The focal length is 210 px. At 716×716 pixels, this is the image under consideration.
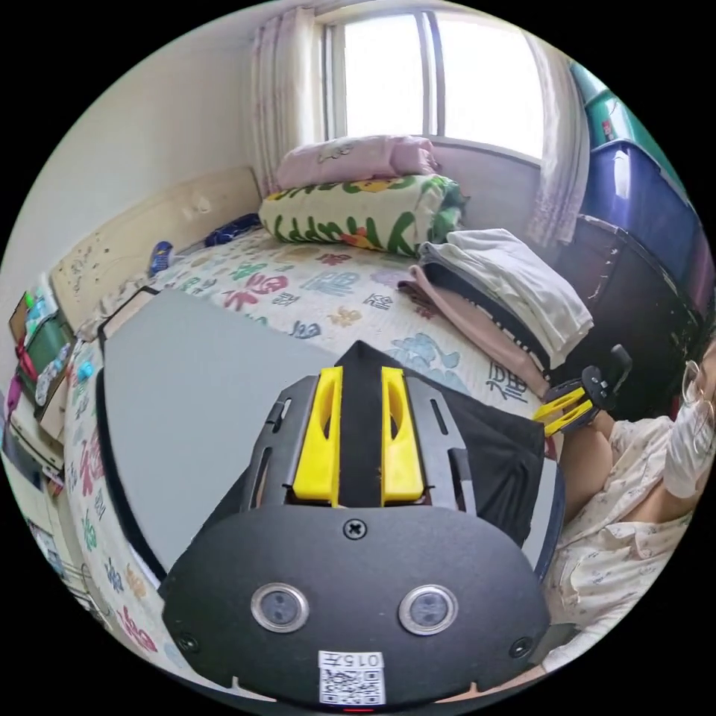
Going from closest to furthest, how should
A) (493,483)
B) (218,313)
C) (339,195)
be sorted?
(493,483)
(218,313)
(339,195)

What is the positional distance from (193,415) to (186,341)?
33.7 centimetres

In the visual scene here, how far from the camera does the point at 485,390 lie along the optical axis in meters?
0.430

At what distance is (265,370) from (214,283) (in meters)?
0.803

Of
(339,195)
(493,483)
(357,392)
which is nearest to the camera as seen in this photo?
(493,483)

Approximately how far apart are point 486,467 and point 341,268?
2.859ft

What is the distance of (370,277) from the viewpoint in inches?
30.67

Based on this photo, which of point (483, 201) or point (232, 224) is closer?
point (483, 201)

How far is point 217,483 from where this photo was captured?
11.37 inches

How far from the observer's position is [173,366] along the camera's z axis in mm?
485

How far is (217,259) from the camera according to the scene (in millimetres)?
1187

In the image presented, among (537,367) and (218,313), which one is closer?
(537,367)

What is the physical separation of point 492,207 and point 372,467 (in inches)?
66.49

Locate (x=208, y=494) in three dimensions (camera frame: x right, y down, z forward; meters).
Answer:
(-0.272, 0.229, 0.274)

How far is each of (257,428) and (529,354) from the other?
656 millimetres

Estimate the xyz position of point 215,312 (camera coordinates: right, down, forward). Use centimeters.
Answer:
(-54.2, -20.3, 66.4)

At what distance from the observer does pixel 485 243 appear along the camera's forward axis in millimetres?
537

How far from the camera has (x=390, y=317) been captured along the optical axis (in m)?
0.599

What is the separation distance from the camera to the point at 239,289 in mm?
778

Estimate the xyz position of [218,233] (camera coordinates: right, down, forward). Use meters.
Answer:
(-1.387, -1.297, 1.515)

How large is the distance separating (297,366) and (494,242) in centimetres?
72.3

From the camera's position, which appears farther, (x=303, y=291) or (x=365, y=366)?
(x=303, y=291)

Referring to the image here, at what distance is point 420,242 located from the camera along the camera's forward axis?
0.814m
